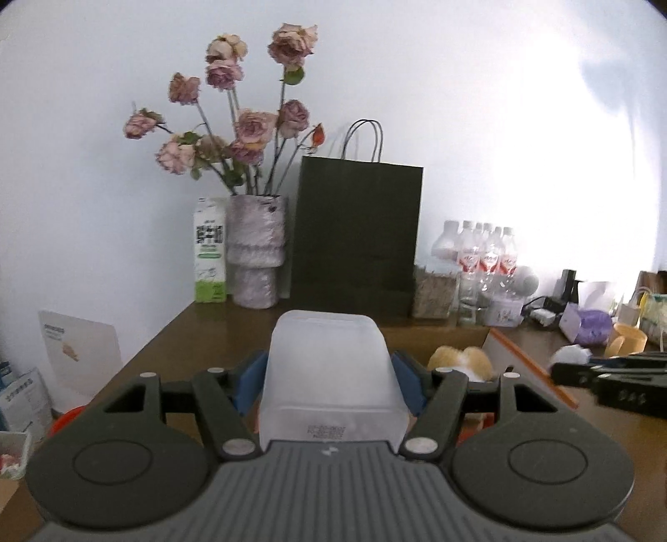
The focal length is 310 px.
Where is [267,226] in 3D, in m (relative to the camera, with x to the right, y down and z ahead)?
(-0.130, -0.107, 0.620)

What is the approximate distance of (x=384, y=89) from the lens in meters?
0.65

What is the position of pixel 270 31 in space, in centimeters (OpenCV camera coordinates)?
(-15.7, -63.8, 60.4)

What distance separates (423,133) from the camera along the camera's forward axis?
68.1 centimetres

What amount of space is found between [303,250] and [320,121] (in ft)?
1.05

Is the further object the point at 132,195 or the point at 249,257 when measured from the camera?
the point at 132,195

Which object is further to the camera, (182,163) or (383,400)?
(182,163)

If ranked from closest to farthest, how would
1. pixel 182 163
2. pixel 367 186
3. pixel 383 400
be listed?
pixel 383 400 < pixel 182 163 < pixel 367 186

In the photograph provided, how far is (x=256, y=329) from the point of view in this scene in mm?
568

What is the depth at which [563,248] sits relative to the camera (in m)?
0.76

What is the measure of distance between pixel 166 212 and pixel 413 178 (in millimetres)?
614

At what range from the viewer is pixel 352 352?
13.6 cm

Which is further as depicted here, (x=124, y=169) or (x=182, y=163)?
(x=124, y=169)

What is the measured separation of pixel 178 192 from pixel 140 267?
24.0 cm

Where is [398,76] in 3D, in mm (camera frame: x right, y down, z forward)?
(166, -504, 643)

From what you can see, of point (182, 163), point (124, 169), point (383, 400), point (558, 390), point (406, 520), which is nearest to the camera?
point (406, 520)

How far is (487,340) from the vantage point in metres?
0.45

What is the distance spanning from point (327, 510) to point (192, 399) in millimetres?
65

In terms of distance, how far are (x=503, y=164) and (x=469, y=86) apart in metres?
0.23

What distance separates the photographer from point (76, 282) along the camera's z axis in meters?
0.76

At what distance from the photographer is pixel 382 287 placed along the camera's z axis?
0.65 metres

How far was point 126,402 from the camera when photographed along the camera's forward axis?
75 millimetres

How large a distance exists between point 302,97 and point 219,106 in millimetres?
210
